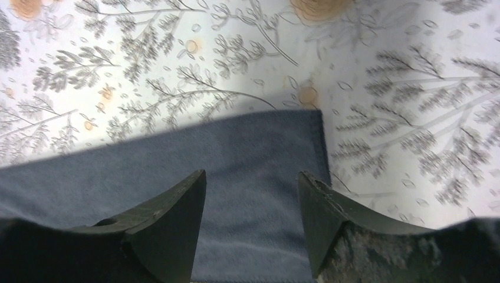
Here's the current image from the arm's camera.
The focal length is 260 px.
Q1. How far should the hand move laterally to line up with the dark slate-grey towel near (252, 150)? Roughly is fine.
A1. From here, 1 mm to the right.

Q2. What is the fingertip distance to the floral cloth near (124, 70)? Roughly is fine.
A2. 150 mm, roughly.

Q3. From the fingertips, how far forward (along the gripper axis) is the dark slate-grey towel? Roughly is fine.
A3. Approx. 39 mm.

